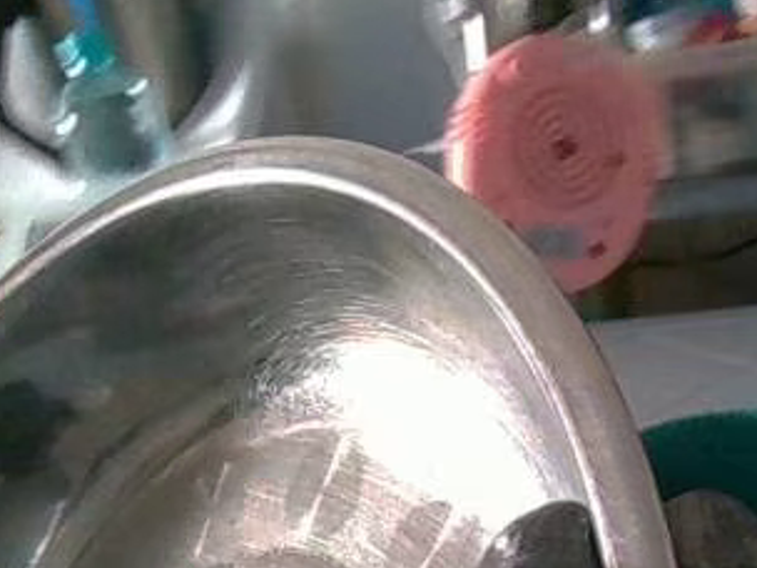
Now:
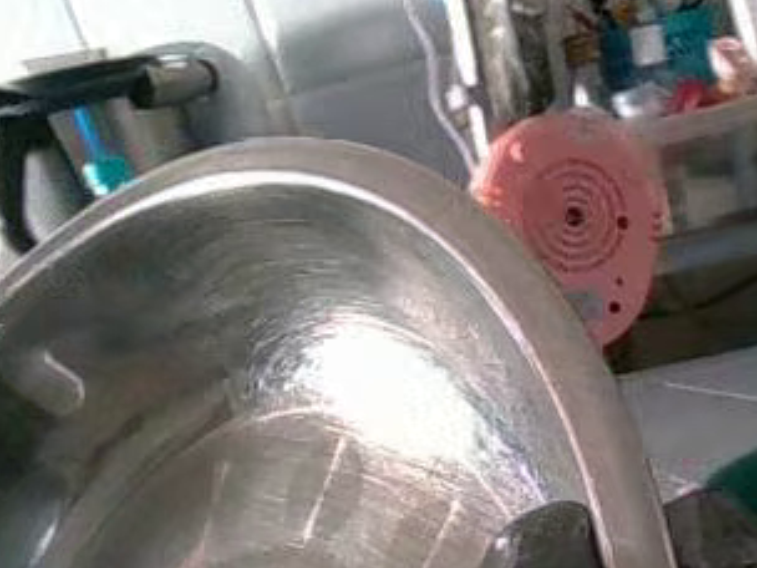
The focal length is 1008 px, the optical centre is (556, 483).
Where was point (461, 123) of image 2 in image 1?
[453, 35]
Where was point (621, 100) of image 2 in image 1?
[637, 30]
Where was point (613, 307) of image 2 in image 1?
[597, 250]
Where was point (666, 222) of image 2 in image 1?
[663, 164]
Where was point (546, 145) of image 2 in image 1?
[539, 69]
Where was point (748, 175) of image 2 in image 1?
out of view
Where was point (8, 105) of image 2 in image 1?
out of view
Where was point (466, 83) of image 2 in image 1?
out of view
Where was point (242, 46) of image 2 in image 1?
out of view
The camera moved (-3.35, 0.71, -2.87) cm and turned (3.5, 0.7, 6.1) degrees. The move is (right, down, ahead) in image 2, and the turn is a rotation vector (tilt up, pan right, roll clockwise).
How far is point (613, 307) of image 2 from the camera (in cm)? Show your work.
In image 1: (597, 250)
Lens distortion: small
Without the rotation = (597, 250) rotated by (-3.5, -0.7, -6.1) degrees = (563, 312)
Shift in x = 563 − 613 = -50 px
Pixels from centre = 563 − 556 = 7 px
Depth = (focal length × move right − pixels from centre × move ahead) / shift = (1008 × (-3.35) − 7 × (-2.87)) / (-50) = (-3376.8 − (-20.09)) / (-50) = -3356.71 / (-50) = 67.1 cm
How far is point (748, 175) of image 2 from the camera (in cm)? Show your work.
In image 1: out of view, so can't triangulate
Depth ≈ 69.6 cm
